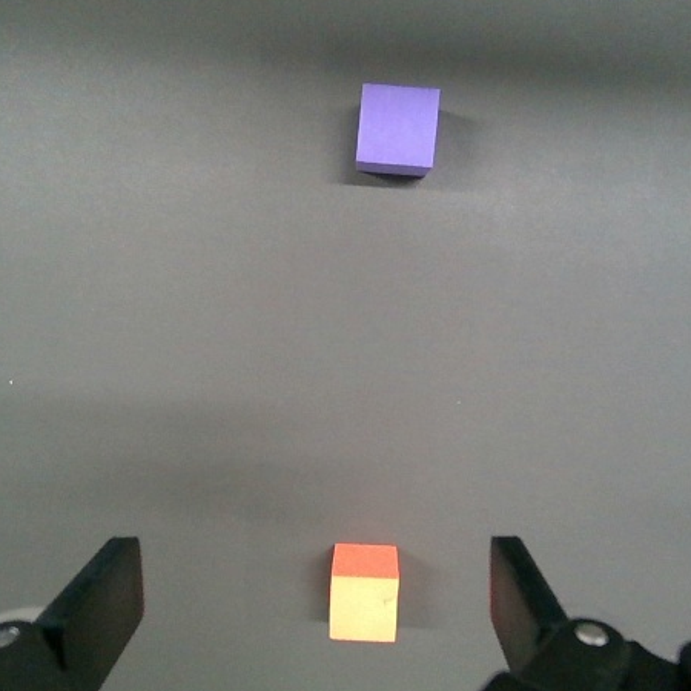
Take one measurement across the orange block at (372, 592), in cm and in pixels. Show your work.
True size: about 6.0 cm
Opposite edges: (330, 592), (398, 592)
Size in the image = 398 - 330 = 68 px
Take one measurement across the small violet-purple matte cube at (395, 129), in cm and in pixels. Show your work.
True size: about 5.9 cm
Opposite edges: (360, 126), (435, 133)
Size in the image = sqrt((435 - 360)^2 + (133 - 126)^2) = 75 px
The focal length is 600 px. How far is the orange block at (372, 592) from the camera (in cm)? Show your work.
Distance from the camera = focal length * true size / size in the image = 600 * 6.0 / 68 = 52.9 cm
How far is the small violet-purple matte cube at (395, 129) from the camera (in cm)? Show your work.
Distance from the camera = focal length * true size / size in the image = 600 * 5.9 / 75 = 47.2 cm
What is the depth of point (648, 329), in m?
0.538
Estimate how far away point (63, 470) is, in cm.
58.5
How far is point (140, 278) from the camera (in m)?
0.552
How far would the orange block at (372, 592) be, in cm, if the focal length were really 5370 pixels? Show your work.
Distance from the camera = focal length * true size / size in the image = 5370 * 6.0 / 68 = 473.8 cm
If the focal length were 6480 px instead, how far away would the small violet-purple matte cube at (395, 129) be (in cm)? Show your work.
Distance from the camera = focal length * true size / size in the image = 6480 * 5.9 / 75 = 509.8 cm
